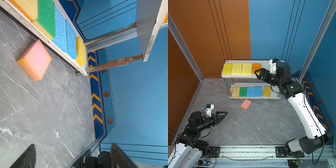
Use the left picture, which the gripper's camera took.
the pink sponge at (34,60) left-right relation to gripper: Left.
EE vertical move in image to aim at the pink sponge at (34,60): Up.
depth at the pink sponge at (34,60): 28.7 cm.
